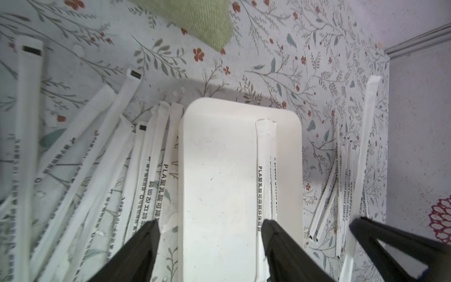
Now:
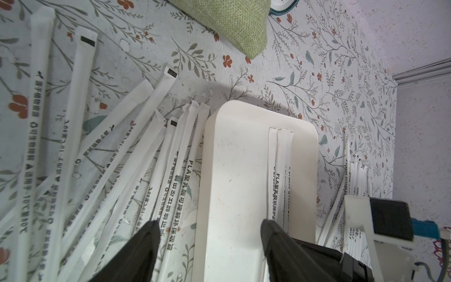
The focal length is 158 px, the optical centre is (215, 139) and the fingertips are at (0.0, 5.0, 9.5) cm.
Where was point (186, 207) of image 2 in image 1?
[165, 211]
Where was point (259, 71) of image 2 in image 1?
[235, 62]
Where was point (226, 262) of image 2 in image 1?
[213, 260]
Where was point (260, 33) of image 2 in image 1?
[222, 22]
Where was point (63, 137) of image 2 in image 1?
[15, 158]
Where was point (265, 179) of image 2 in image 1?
[250, 173]
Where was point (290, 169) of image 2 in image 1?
[275, 160]
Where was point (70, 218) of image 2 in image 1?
[37, 239]
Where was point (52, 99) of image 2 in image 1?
[2, 118]
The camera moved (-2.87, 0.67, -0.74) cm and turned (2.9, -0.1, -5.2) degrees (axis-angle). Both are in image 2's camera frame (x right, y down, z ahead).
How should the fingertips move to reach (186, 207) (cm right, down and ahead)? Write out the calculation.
Match in image 1: (165, 211)
Lens distortion: small
Corrected for the turn = (165, 211) rotated by (-2.9, 0.1, 5.2) degrees = (157, 216)
Disparity in x = 157 - 186 = -29 px
Pixels from centre = 157 - 215 = -58 px
Depth = (focal length * move right - pixels from centre * move ahead) / disparity = (158 * (-2.87) - (-58) * (-0.74)) / (-29) = (-453.46 - 42.92) / (-29) = -496.38 / (-29) = 17.1 cm
Right of the camera ≈ -3.1 cm
Down from the camera ≈ 6.9 cm
From the fingertips = (right, down, depth) - fingertips = (-3.1, 6.9, 17.1) - (0.0, 5.0, 9.5) = (-3.1, 1.9, 7.6) cm
Is that point where the fingertips would close? no
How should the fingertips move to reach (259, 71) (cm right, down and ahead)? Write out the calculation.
Match in image 1: (235, 62)
Lens distortion: small
Corrected for the turn = (235, 62) rotated by (-2.9, 0.1, 5.2) degrees = (241, 74)
Disparity in x = 241 - 259 = -18 px
Pixels from centre = 241 - 215 = 26 px
Depth = (focal length * move right - pixels from centre * move ahead) / disparity = (158 * (-2.87) - 26 * (-0.74)) / (-18) = (-453.46 - (-19.24)) / (-18) = -434.22 / (-18) = 24.1 cm
Right of the camera ≈ 6.8 cm
Down from the camera ≈ -9.7 cm
From the fingertips = (right, down, depth) - fingertips = (6.8, -9.7, 24.1) - (0.0, 5.0, 9.5) = (6.8, -14.7, 14.6) cm
Is that point where the fingertips would close? no
